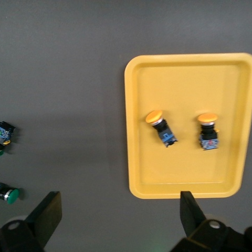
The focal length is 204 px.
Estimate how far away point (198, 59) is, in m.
0.40
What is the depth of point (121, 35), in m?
0.41
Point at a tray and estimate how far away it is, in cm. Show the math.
Pixel: (186, 84)
Edges: (126, 127), (251, 125)
Size in pixels = sqrt((251 - 126)^2 + (127 - 125)^2) = 125 px
True size: about 27.0 cm
Distance from the camera = focal length * true size / size in pixels = 204 * 27.0 / 125 = 44.1 cm
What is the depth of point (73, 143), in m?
0.49
